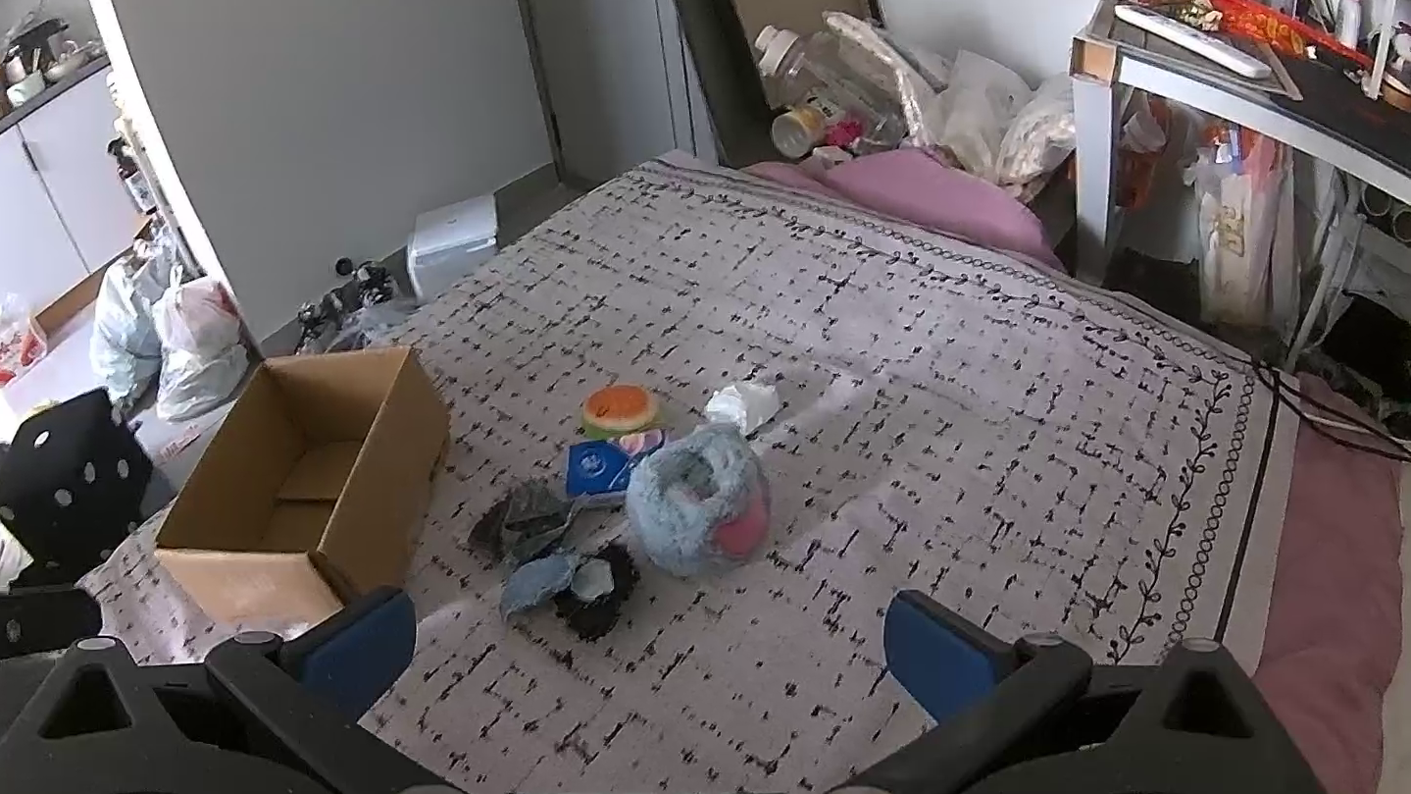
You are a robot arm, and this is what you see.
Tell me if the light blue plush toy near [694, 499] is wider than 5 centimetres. Yes.
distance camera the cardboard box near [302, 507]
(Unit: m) I'd estimate 0.545 metres.
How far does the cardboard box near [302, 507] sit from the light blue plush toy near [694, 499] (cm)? Best guess: 33.7 centimetres.
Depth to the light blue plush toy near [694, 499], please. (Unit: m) The depth is 0.405 metres.
